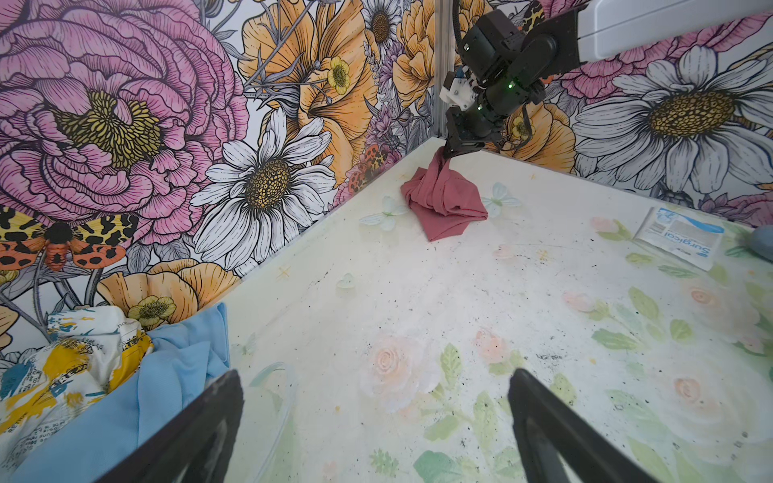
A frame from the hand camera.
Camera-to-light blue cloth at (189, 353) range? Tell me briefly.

Depth: 40.4 centimeters.

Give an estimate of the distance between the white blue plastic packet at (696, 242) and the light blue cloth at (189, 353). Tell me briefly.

Roughly 82.9 centimeters in a straight line.

